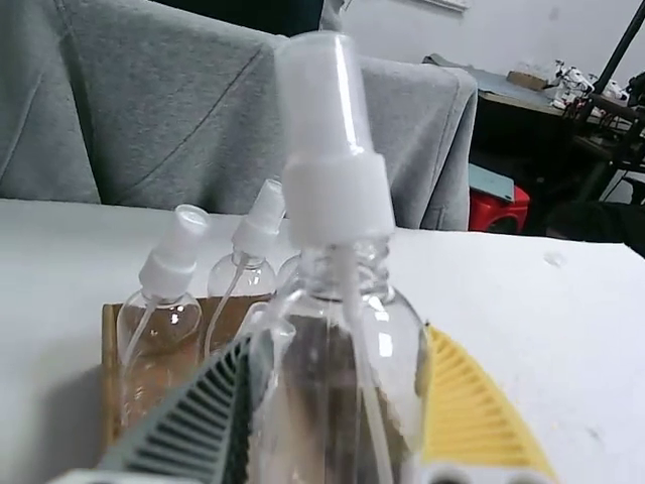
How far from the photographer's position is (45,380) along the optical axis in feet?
1.089

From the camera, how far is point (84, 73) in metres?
0.451

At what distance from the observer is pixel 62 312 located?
1.251ft

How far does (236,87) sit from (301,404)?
438 mm

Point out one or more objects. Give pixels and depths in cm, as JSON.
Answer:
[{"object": "bottle", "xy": [338, 374], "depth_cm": 8.8}, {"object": "grey sofa", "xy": [152, 112], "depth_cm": 48.4}]

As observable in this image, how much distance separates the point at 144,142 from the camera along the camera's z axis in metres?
0.502

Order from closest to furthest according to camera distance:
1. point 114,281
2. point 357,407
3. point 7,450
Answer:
point 357,407 < point 7,450 < point 114,281

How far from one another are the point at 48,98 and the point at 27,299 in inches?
8.24

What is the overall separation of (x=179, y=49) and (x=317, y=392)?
444 millimetres

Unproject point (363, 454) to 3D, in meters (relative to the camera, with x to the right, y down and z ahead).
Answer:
(0.007, 0.040, 0.087)

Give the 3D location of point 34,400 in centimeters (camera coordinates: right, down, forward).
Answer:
(-20.2, 11.0, 31.8)

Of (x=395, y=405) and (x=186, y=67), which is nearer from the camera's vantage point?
(x=395, y=405)

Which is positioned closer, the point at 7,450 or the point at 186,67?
the point at 7,450

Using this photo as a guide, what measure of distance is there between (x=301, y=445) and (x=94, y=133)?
0.489 meters

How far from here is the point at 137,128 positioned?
0.492 m

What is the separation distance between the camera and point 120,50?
0.443 meters

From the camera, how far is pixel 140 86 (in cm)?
46.7

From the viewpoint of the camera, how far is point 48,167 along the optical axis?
0.495 metres
